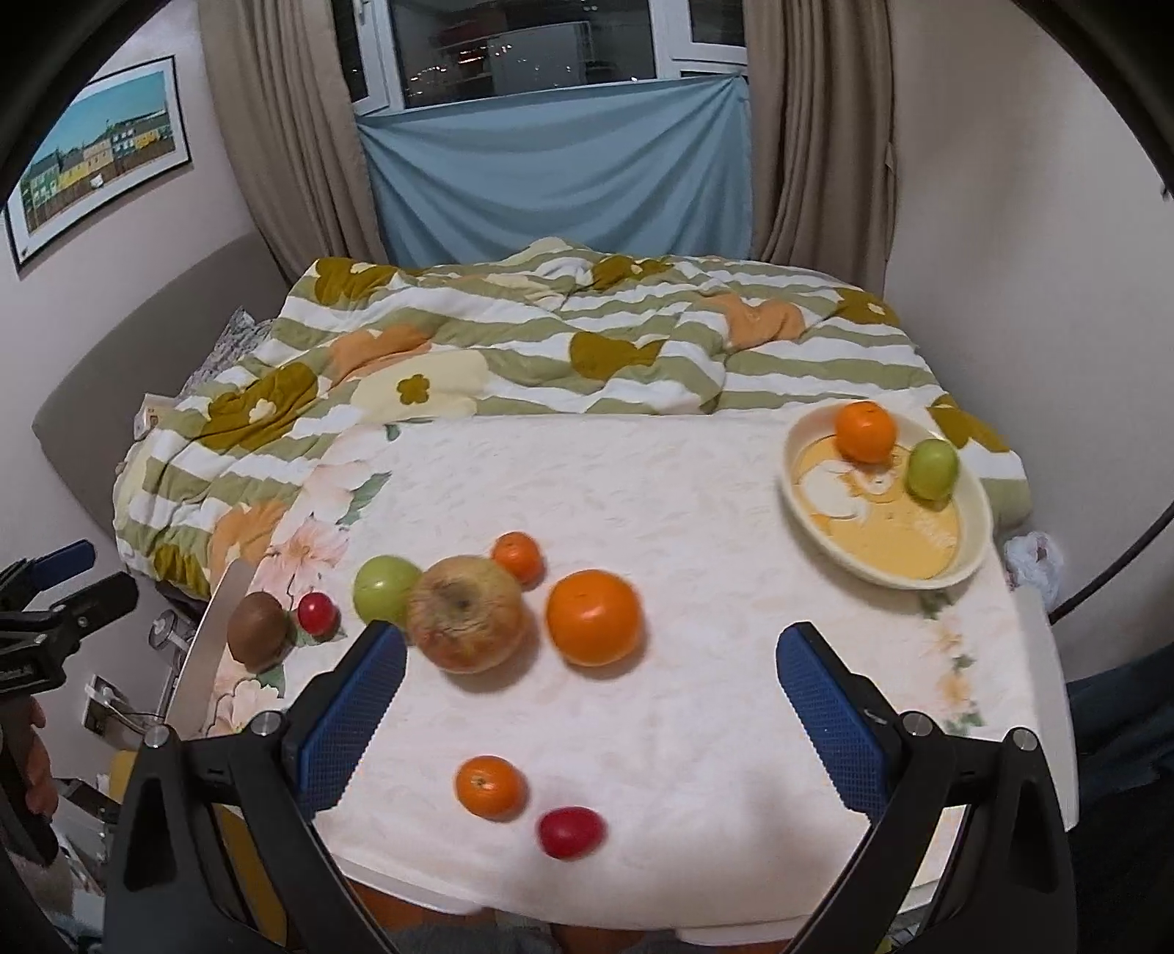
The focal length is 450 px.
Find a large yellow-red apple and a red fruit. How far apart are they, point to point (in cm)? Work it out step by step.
Large yellow-red apple: pixel (467, 613), depth ≈ 23.7 cm
Red fruit: pixel (571, 831), depth ≈ 18.2 cm
Gap across the image ≈ 11.9 cm
Depth gap = 23.7 − 18.2 = 5.5 cm
Distance = √(gap across the image² + depth gap²) = √(11.9² + 5.5²) = 13.1 cm
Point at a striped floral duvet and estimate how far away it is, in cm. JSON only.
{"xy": [551, 346], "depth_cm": 80.8}
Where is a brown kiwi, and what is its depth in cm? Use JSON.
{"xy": [257, 630], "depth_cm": 26.2}
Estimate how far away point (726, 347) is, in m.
0.80
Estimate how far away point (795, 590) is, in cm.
28.4
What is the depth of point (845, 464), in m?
0.35
